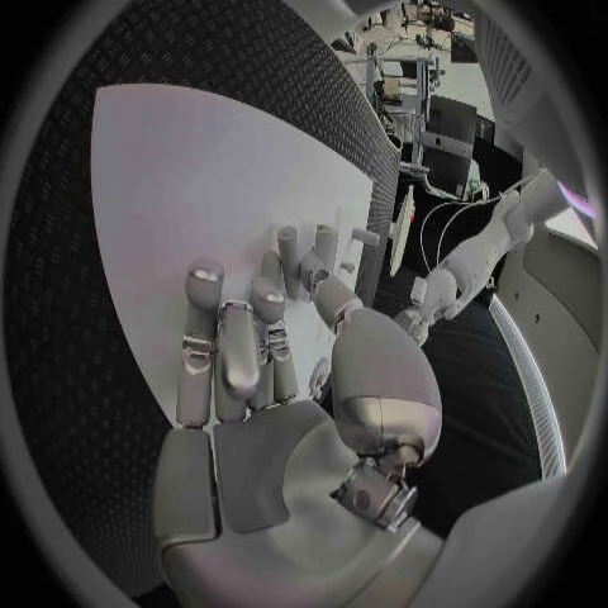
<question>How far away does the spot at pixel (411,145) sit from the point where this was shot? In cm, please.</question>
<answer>Around 132.1 cm.</answer>
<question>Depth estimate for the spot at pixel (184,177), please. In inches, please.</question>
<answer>Around 2.6 in.</answer>
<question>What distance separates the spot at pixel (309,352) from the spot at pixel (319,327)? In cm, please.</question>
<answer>Around 3.6 cm.</answer>
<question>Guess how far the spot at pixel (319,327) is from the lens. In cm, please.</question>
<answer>Around 26.7 cm.</answer>
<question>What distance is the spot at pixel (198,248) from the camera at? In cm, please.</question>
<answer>Around 8.7 cm.</answer>
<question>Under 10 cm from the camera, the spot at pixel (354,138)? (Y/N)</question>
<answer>N.</answer>
